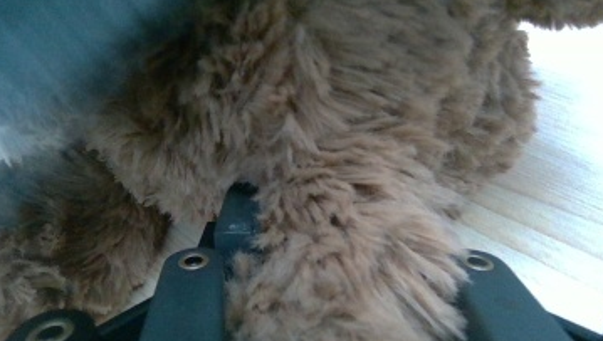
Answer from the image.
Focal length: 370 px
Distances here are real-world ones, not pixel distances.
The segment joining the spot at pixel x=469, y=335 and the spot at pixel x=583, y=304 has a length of 2.8 in.
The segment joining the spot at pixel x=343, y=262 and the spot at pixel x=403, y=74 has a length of 1.7 in.
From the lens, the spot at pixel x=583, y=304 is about 4.3 in away.
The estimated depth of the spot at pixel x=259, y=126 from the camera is 3.1 in.
